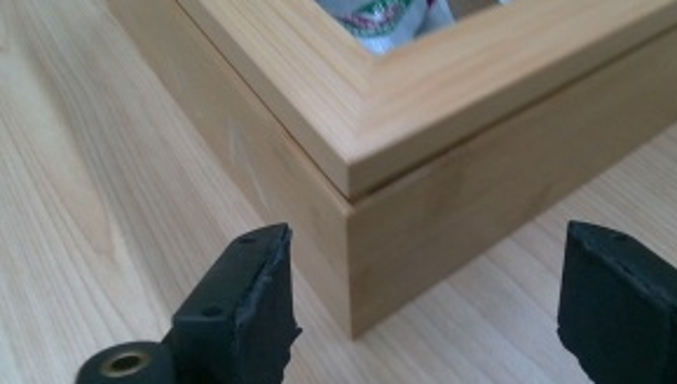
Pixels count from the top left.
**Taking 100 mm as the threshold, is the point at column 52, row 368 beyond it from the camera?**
Yes.

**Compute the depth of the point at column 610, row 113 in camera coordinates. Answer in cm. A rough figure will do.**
About 16 cm.

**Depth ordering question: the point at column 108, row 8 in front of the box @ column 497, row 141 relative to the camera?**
No.

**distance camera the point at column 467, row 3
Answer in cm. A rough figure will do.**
It's 16 cm away.

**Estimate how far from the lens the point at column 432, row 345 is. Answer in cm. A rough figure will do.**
Depth: 17 cm.

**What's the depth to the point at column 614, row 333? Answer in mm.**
75 mm, roughly.

